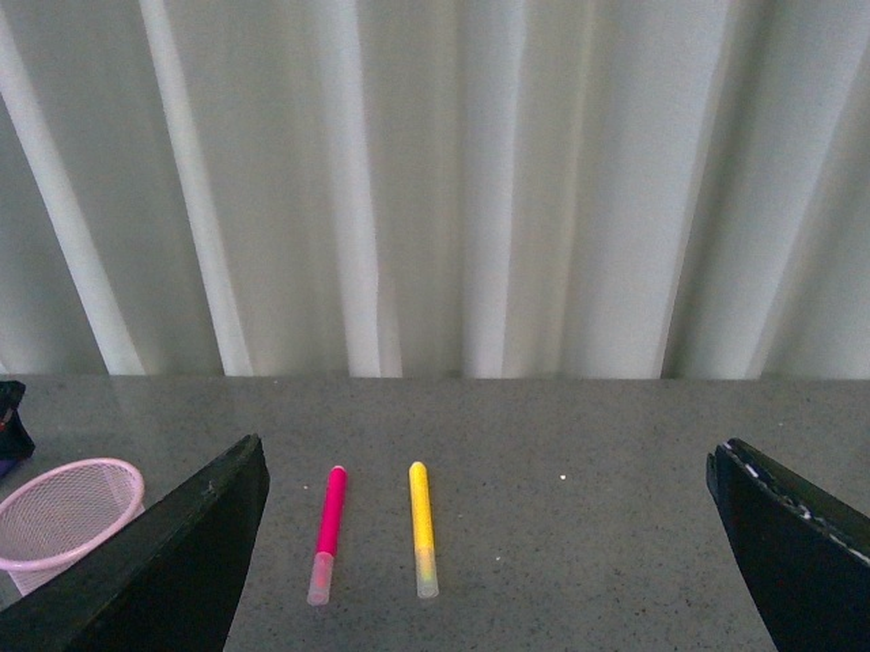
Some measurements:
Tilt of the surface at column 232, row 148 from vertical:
3°
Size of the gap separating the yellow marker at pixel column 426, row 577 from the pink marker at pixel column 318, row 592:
5.8cm
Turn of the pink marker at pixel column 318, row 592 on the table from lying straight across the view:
88°
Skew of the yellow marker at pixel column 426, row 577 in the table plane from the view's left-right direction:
85°
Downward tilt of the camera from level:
27°
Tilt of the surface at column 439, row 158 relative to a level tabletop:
86°
